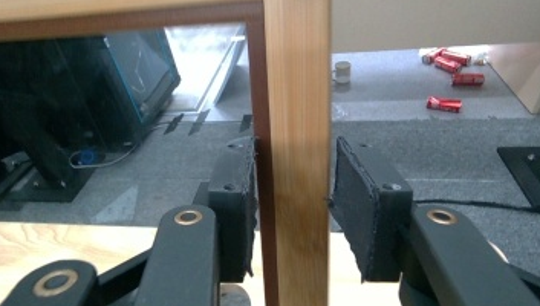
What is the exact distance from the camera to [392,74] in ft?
5.869

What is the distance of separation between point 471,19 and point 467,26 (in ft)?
0.097

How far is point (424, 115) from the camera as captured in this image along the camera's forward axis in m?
1.514

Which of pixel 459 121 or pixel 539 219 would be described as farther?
pixel 459 121

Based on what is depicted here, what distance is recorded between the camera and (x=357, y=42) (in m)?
1.333

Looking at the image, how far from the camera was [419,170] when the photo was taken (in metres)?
1.272

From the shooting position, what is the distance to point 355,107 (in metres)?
1.638

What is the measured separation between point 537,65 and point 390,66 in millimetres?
655

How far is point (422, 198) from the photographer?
3.852ft

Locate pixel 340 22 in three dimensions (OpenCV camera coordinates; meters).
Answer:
(0.276, -0.513, 1.288)

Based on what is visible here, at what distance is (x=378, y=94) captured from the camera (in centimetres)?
168.6

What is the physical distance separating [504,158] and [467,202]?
0.878ft

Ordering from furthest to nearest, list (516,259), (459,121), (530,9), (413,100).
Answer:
(413,100)
(459,121)
(530,9)
(516,259)

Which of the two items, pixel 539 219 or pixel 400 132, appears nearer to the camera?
pixel 539 219

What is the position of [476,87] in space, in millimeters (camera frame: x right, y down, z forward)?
(1009, -318, 1610)

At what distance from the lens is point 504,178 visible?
1.173 m

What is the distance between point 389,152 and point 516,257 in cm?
56.0

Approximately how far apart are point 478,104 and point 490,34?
14.54 inches

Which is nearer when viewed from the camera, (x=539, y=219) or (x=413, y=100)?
(x=539, y=219)

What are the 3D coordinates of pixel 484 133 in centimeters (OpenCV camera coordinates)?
(88.2, -7.9, 136.2)

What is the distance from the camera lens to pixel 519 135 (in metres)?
1.327

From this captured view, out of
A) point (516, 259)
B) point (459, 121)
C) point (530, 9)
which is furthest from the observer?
point (459, 121)

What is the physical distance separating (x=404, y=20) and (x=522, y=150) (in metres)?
0.653
